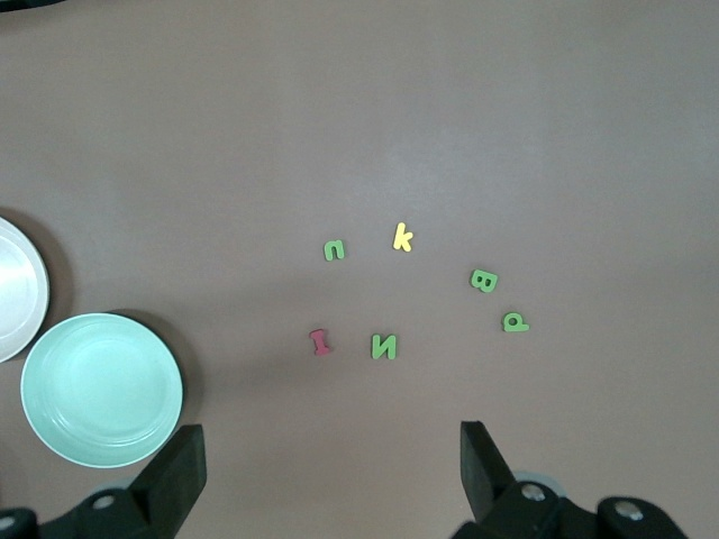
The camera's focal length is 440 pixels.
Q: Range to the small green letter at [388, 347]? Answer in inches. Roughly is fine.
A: I'd say 22 inches.
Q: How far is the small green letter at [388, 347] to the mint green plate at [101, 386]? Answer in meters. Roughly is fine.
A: The distance is about 0.38 meters.
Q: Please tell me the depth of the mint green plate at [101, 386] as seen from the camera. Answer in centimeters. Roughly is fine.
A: About 56 centimeters from the camera.
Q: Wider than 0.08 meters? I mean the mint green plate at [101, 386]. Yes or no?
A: yes
